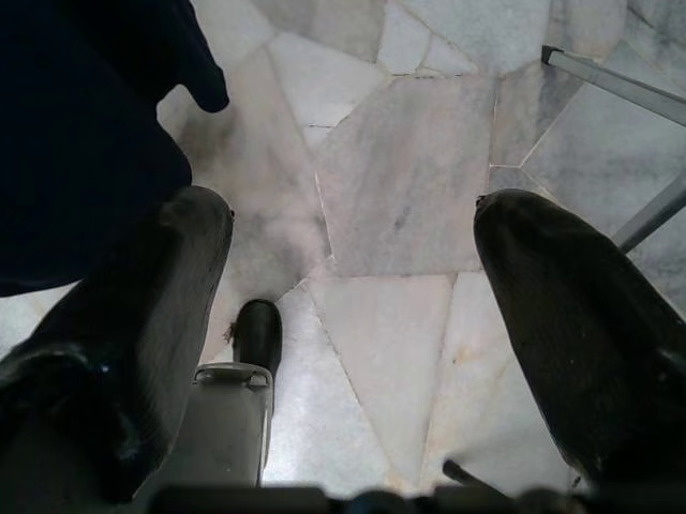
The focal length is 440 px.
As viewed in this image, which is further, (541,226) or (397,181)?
(397,181)

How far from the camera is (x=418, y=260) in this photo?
656mm

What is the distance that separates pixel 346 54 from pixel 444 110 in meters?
0.17

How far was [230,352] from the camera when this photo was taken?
63.1 cm

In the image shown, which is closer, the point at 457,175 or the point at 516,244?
the point at 516,244

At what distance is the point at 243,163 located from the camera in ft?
2.11

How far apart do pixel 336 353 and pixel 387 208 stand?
0.23 m

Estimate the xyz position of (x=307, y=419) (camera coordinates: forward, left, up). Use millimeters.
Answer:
(637, 54, -247)

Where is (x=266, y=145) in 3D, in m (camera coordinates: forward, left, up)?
(0.647, 0.115, 0.158)

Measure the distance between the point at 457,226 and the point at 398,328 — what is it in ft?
0.58

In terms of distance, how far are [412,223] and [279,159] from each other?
221 millimetres

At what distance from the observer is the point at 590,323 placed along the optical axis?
63 mm

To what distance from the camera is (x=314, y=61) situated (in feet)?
2.17

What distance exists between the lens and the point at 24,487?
6.6cm

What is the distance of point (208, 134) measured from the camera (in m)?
0.64

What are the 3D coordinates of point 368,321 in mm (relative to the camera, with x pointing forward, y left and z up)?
(647, -37, -105)

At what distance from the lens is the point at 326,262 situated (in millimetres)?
645

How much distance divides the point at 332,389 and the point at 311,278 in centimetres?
16.6

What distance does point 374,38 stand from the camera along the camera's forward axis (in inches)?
26.40

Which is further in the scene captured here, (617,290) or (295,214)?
(295,214)
